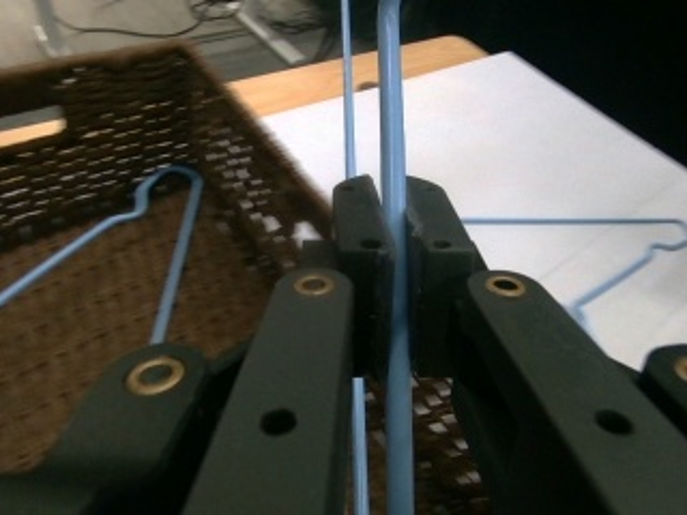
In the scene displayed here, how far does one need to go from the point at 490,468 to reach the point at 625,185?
553mm

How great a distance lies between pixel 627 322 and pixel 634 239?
4.60 inches

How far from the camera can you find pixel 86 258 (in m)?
0.33

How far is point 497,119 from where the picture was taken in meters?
0.56

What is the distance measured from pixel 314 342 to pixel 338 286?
1.6 centimetres

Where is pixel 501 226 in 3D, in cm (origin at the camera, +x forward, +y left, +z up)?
(44.2, -15.1, 3.0)

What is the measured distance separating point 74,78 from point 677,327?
0.50 metres

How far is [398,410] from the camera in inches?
3.78

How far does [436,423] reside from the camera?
24.4 centimetres

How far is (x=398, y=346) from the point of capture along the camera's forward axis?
0.09 m

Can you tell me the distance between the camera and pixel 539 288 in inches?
3.11

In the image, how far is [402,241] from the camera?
10.2 centimetres

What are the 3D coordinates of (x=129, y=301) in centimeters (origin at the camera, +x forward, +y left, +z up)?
(31.8, 14.5, -3.0)

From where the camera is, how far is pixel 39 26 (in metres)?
1.64

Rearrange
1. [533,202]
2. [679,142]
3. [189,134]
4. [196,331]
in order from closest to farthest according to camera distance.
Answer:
[196,331]
[189,134]
[533,202]
[679,142]

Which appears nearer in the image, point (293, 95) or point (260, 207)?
point (260, 207)

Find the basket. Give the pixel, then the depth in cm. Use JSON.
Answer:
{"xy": [59, 162], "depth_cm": 32.6}

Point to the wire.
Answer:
(398, 267)

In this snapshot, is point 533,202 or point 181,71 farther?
point 533,202
